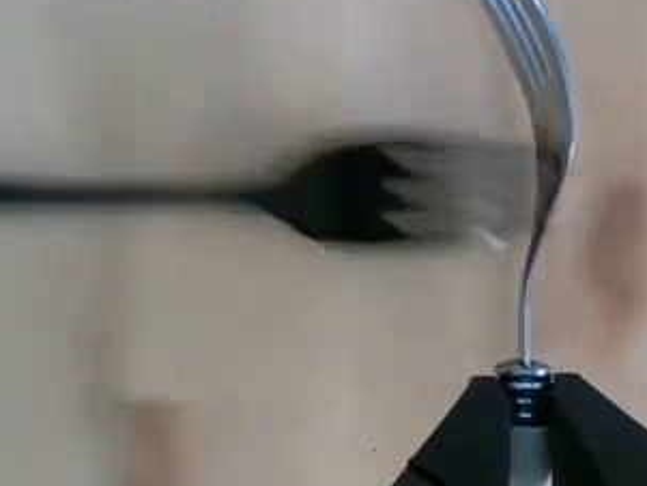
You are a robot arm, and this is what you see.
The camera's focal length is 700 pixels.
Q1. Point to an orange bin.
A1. No orange bin in view, so I can't say.

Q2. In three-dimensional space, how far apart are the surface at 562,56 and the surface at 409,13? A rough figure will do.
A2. ~4cm

